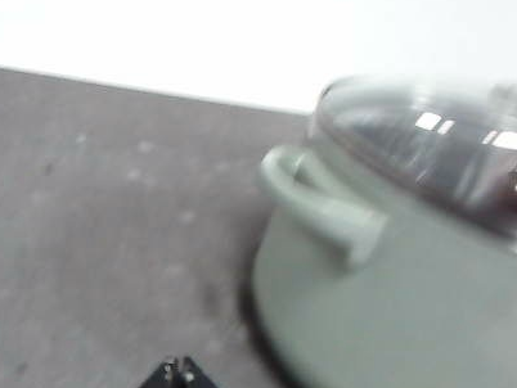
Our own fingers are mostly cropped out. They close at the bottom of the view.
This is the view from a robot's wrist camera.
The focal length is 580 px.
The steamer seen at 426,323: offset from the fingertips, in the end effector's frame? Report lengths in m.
0.105 right, 0.040 down and 0.108 forward
